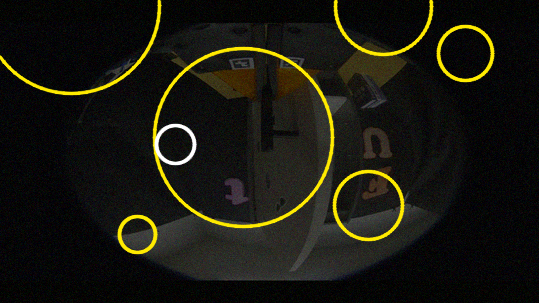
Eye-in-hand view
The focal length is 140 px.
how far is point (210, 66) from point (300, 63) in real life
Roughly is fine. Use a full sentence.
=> The distance separating point (300, 63) and point (210, 66) is roughly 0.05 m.
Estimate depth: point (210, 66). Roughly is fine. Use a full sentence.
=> The estimated depth of point (210, 66) from the camera is 0.06 m.
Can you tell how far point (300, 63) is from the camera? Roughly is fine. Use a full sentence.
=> In this image, the depth of point (300, 63) is roughly 0.06 m.
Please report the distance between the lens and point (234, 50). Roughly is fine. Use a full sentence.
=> The camera is separated from point (234, 50) by 0.05 m.
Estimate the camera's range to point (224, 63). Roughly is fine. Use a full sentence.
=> Point (224, 63) has a depth from the camera of 0.06 m.
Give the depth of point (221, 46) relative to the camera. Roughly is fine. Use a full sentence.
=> From where the picture was taken, point (221, 46) is about 0.05 m away.
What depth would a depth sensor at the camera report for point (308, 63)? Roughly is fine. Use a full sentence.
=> Point (308, 63) has a depth from the camera of 0.06 m.
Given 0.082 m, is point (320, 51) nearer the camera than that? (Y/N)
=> Y
